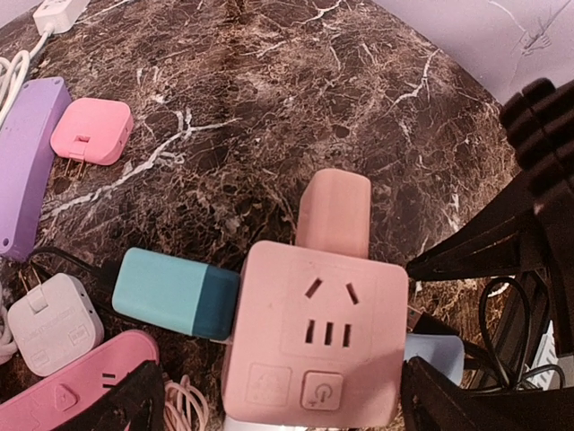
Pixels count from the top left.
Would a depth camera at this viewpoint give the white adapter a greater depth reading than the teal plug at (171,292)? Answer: Yes.
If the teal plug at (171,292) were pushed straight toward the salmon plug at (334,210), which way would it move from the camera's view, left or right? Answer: Right.
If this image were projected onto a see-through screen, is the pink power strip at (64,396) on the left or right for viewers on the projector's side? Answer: Left.
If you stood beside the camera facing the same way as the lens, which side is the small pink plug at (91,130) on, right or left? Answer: Left.
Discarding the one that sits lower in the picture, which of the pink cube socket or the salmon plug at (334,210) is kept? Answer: The salmon plug.
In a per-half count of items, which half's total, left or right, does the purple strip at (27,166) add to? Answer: Left.
